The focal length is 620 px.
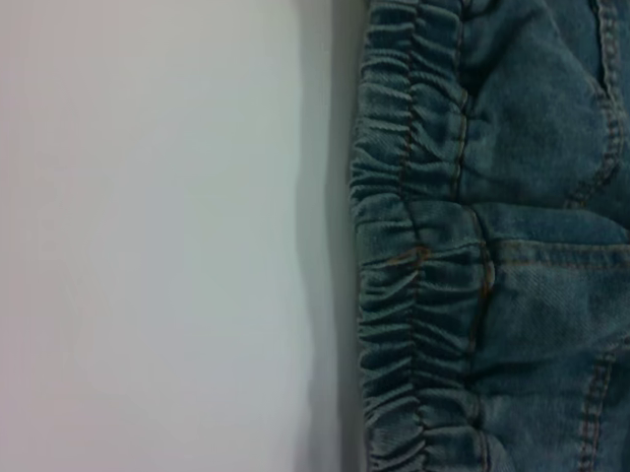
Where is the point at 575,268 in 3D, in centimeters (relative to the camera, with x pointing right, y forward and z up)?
(9.2, 22.1, -1.1)

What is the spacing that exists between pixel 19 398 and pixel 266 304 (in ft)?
0.229

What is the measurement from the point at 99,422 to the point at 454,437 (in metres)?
0.109

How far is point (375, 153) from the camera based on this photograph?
0.205 metres

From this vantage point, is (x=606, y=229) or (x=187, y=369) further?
(x=606, y=229)

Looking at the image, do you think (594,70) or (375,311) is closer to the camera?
(375,311)

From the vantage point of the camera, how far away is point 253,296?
0.604 feet

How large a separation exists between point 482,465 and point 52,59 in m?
0.177

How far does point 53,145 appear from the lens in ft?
0.535

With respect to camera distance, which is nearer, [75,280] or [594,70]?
[75,280]

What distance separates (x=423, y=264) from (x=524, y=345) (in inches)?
1.86

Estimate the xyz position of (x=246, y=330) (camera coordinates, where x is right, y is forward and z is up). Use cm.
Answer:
(-2.0, 18.2, -2.8)

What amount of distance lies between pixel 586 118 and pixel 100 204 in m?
0.176

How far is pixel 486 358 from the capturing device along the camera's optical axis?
0.690 feet

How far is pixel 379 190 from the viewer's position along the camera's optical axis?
0.204m

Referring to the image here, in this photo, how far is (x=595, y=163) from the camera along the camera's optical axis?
235 mm

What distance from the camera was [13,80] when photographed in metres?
0.160

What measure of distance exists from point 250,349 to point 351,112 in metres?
0.086

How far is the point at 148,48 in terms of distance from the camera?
0.179 meters

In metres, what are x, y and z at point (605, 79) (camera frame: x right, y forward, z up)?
(0.123, 0.267, 0.066)

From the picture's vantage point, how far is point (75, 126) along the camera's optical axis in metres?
0.167
